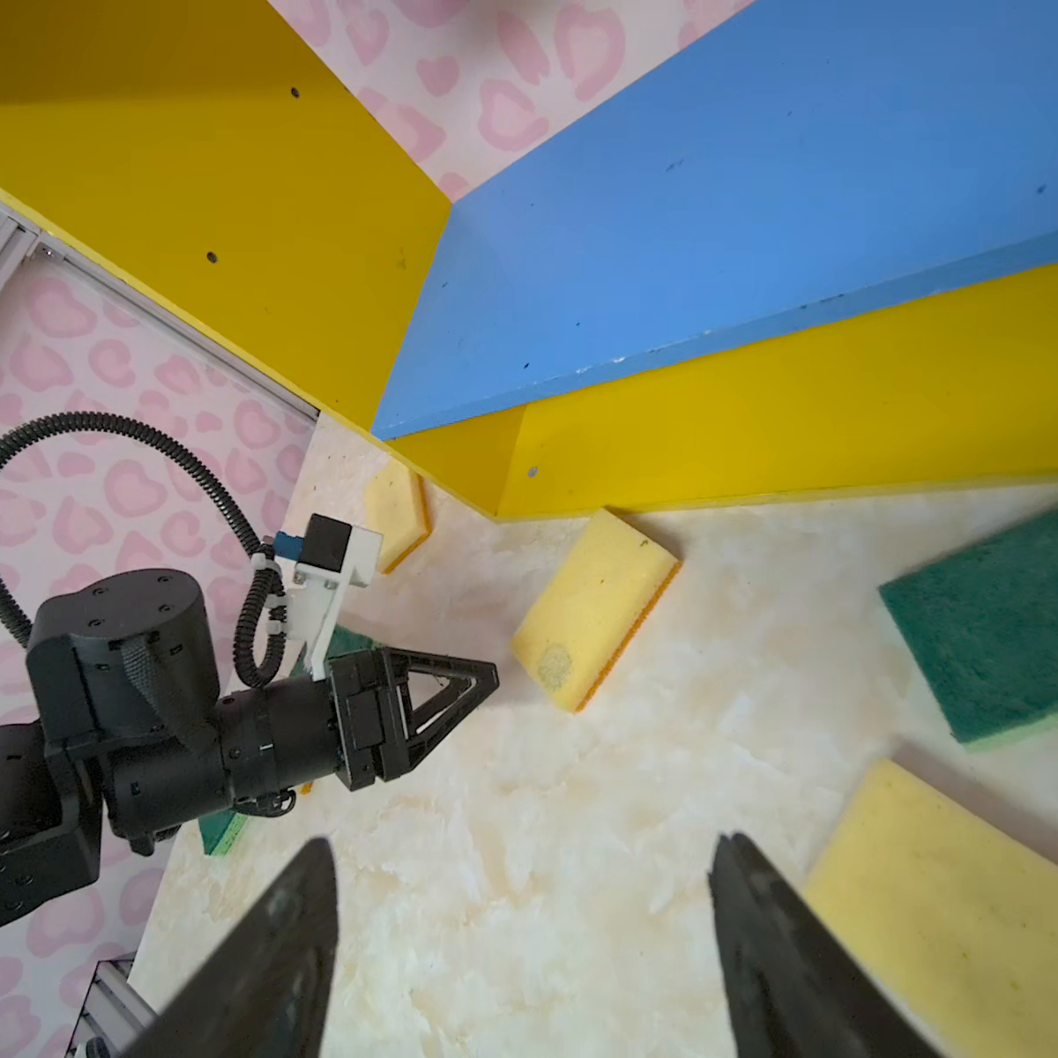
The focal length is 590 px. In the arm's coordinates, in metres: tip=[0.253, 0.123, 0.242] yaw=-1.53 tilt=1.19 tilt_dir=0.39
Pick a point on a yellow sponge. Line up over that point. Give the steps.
Yellow sponge: pixel (1037, 925)
Spot straight below the gripper: (882, 916)
Error right in the image ≈ 0.047 m
Error up in the image ≈ -0.004 m
Image right, in the arm's axes = (cos(yaw), sin(yaw)) = (cos(-1.53), sin(-1.53)) = (0.041, -0.999)
Image up, in the arm's axes = (-sin(yaw), cos(yaw)) = (0.999, 0.041)
Move = error right * image right + error up * image up = 0.047 * (0.041, -0.999) + (-0.004) * (0.999, 0.041) = (-0.002, -0.047) m
Target = tip + move = (0.253, 0.123) + (-0.002, -0.047) = (0.251, 0.076) m
Length of the move = sqrt((-0.002)^2 + (-0.047)^2) = 0.047 m
Lined up before moving (within 0.02 m)? 0.047 >= 0.02, so no
